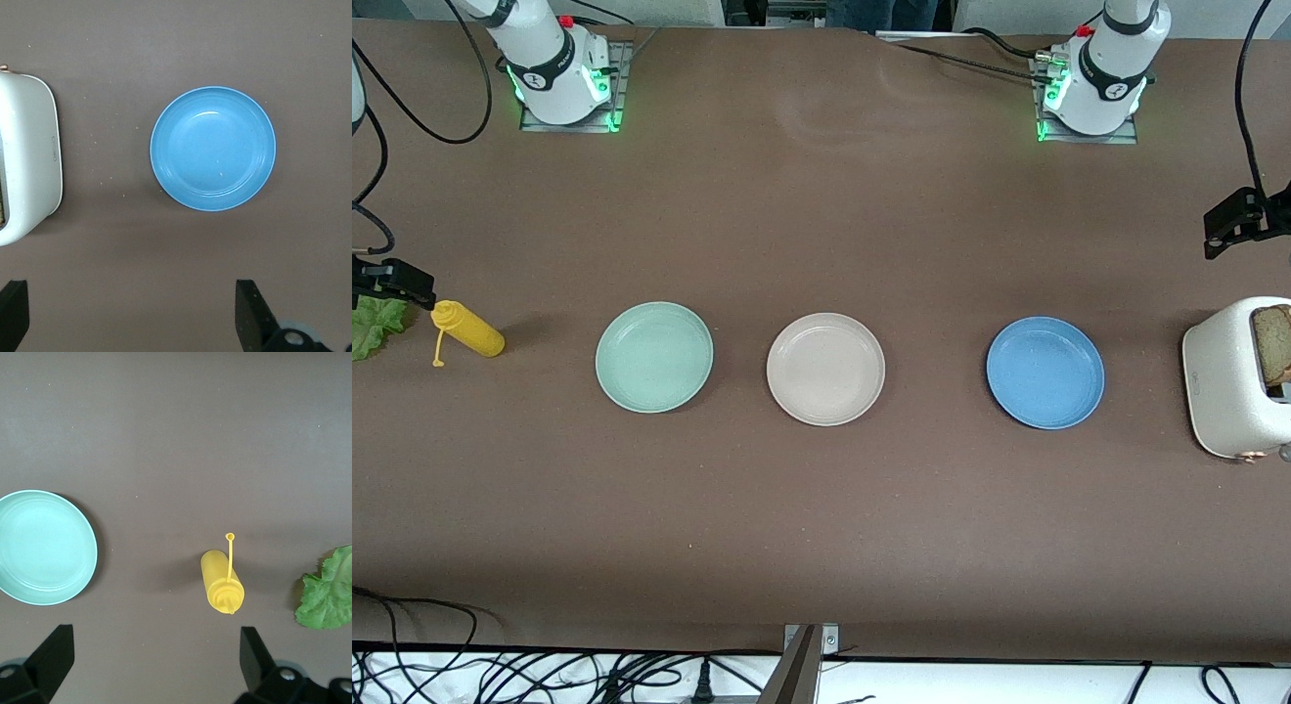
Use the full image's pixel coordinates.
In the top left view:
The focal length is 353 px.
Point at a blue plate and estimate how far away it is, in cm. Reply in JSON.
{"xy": [212, 147], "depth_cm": 57.1}
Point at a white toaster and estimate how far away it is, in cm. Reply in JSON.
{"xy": [25, 145], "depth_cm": 43.9}
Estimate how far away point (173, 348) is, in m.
0.624
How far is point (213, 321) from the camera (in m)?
0.616
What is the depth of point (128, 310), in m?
0.616
